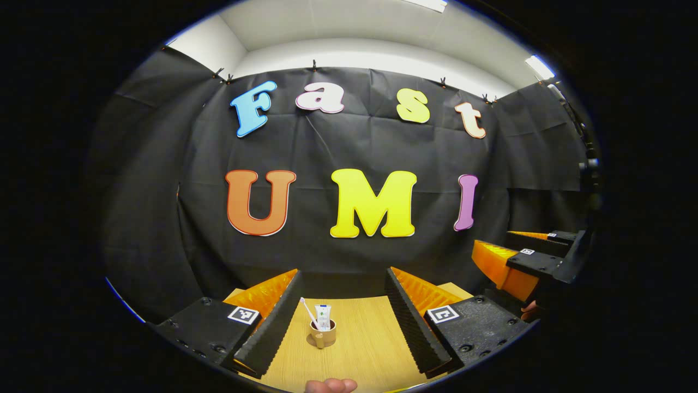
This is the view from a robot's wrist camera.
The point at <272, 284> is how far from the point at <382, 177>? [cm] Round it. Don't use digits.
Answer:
fifty-five centimetres
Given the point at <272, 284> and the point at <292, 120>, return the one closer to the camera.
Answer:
the point at <272, 284>
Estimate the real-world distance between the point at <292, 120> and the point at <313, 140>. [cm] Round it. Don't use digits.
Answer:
fourteen centimetres
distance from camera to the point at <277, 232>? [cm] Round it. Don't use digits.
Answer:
fifty-eight centimetres
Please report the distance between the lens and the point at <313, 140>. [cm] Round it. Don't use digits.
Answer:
sixty centimetres
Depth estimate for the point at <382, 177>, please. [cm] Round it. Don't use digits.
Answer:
sixty-one centimetres
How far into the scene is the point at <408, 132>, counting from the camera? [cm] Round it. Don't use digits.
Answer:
sixty-two centimetres
